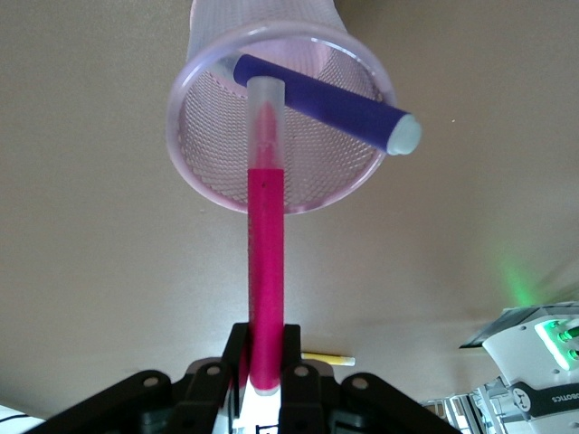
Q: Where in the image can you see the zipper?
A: no zipper in this image
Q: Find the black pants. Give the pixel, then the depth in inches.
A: black pants not found
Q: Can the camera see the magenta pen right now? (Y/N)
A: Y
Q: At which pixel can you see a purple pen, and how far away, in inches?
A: (327, 102), 4.8 inches
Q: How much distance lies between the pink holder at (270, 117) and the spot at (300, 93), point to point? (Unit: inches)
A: about 0.6 inches
